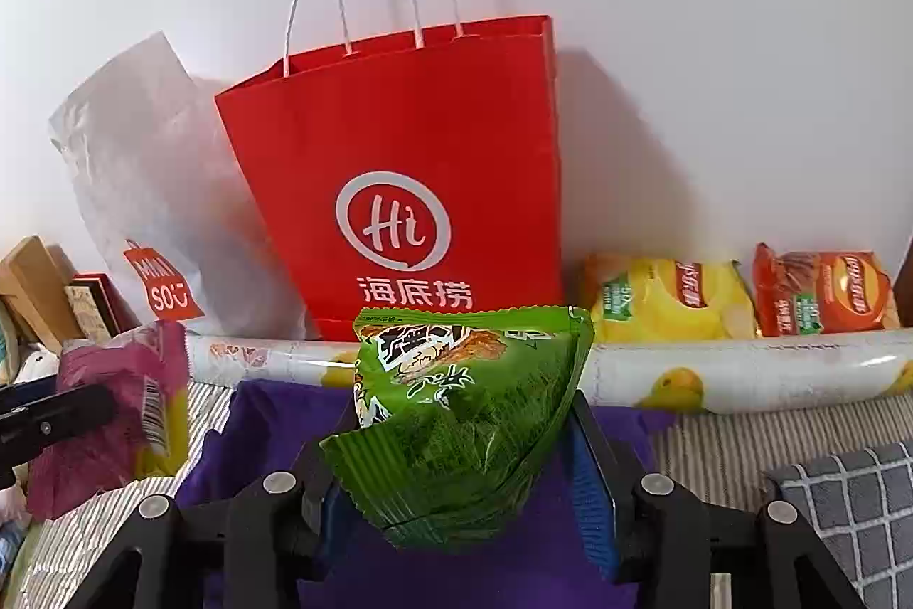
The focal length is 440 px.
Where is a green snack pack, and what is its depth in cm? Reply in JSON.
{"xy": [461, 430], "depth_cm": 8.2}
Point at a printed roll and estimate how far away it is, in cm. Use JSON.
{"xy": [745, 373], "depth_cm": 27.0}
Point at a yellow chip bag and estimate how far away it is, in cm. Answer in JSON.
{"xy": [667, 299], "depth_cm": 34.9}
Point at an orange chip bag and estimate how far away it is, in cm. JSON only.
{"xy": [823, 295], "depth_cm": 31.9}
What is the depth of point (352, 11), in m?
0.312
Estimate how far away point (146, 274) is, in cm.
35.5
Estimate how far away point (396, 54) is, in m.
0.221
